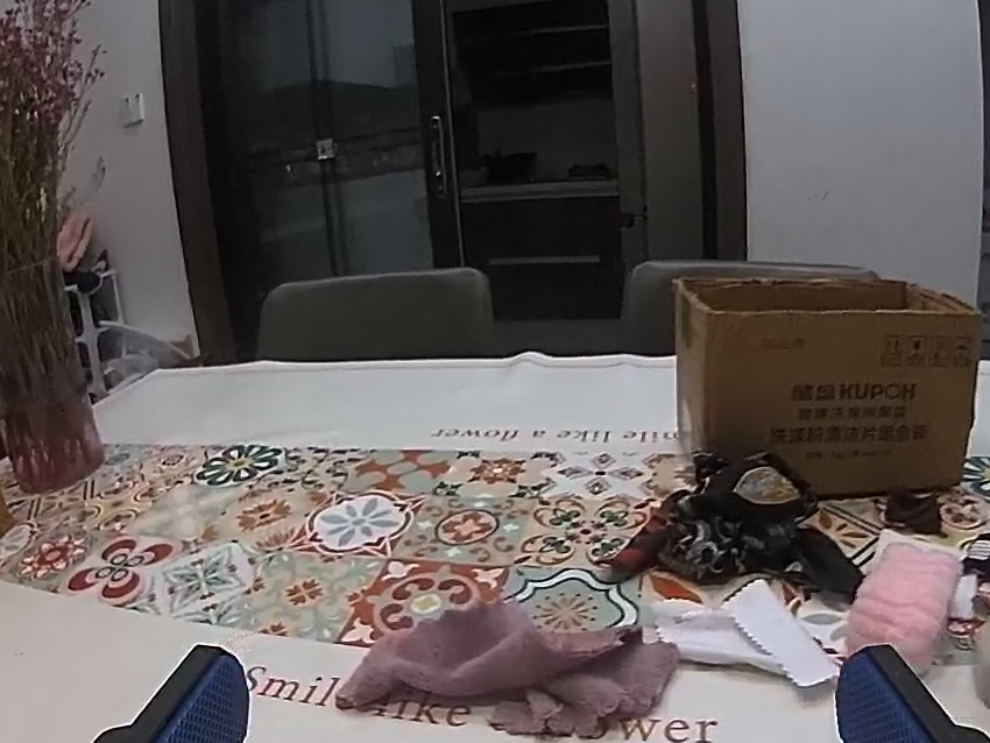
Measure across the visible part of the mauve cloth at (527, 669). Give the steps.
Actual size ≈ 16.1 cm
Opposite edges: (371, 646), (663, 690)
Apparent size = √((663 − 371)² + (690 − 646)²) = 295 px
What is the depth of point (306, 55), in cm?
169.2
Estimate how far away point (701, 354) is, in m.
0.509
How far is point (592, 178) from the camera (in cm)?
350.1
